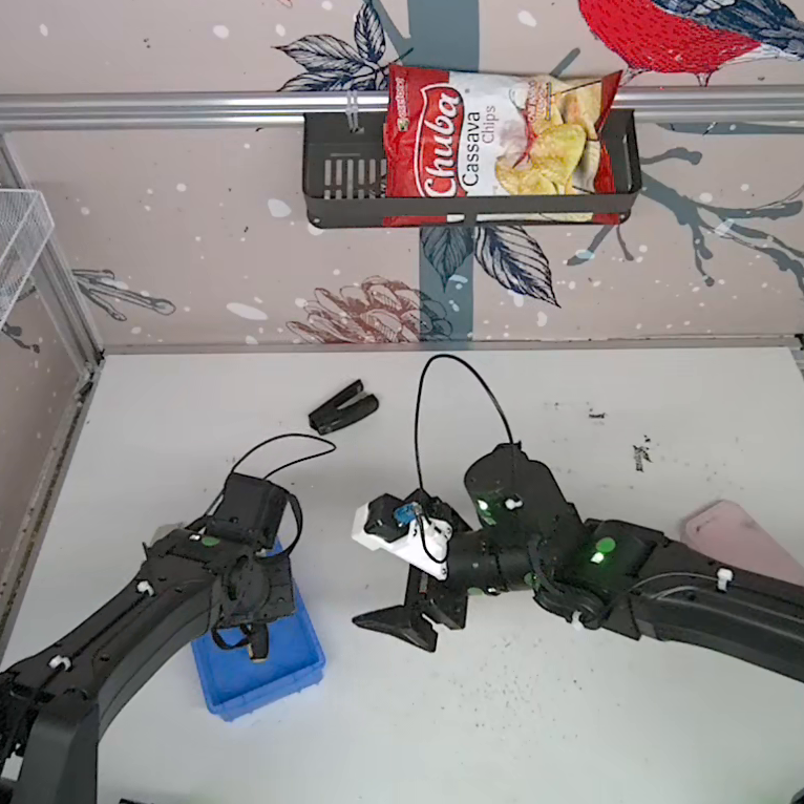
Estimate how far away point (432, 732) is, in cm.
86.1
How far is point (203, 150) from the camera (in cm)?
101.5
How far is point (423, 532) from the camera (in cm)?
62.4
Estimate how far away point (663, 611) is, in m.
0.546
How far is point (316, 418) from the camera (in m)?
1.124
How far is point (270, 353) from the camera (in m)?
1.269
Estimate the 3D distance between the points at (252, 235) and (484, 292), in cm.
36.2
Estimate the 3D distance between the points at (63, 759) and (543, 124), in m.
0.765
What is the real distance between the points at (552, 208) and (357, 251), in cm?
35.2
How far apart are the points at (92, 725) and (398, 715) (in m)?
0.484
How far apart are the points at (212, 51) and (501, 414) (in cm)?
63.7
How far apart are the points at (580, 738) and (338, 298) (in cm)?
72.5
